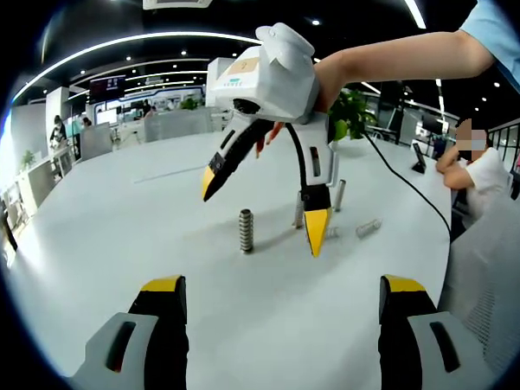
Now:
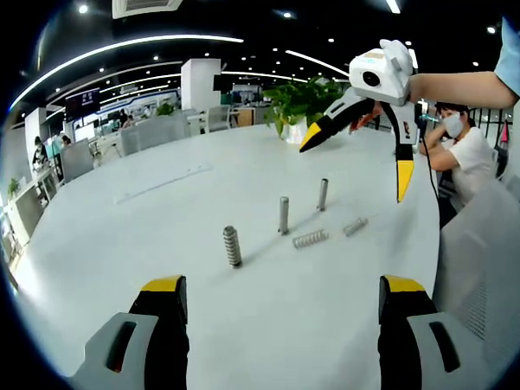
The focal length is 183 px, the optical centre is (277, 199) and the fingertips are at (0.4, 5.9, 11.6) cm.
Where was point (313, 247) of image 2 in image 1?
[325, 244]
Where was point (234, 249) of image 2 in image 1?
[248, 233]
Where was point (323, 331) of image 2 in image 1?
[326, 327]
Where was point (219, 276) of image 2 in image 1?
[229, 259]
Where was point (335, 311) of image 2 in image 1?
[340, 308]
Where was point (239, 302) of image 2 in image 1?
[246, 286]
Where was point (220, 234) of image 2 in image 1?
[236, 217]
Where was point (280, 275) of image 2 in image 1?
[290, 265]
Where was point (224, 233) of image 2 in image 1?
[240, 215]
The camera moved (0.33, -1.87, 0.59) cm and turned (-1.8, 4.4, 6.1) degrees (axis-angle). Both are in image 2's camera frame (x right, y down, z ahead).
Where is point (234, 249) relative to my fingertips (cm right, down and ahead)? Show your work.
Match in image 1: (248, 233)
Lens distortion: small
With the camera's turn undone = (248, 233) rotated by (1.8, -4.4, -6.1) degrees = (237, 231)
Parallax in y = 231 - 249 = -18 px
Pixels from centre = 231 - 199 = 32 px
Depth = (focal length * move down - pixels from centre * move ahead) / parallax = (183 * (-1.87) - 32 * 0.59) / (-18) = (-342.21 - 18.88) / (-18) = -361.09 / (-18) = 20.1 cm
Right of the camera: about -4.9 cm
Down from the camera: about 5.7 cm
From the fingertips = (right, down, depth) - fingertips = (-4.9, 5.7, 20.1) - (0.4, 5.9, 11.6) = (-5.3, -0.2, 8.5) cm
Between the fingers? no
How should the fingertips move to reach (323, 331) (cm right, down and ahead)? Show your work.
Match in image 1: (326, 327)
Lens distortion: too large to triangulate
Depth by eye: about 13.8 cm
Right of the camera: about 4.3 cm
Down from the camera: about 12.6 cm
From the fingertips = (right, down, depth) - fingertips = (4.3, 12.6, 13.8) - (0.4, 5.9, 11.6) = (3.9, 6.7, 2.2) cm
Between the fingers? no
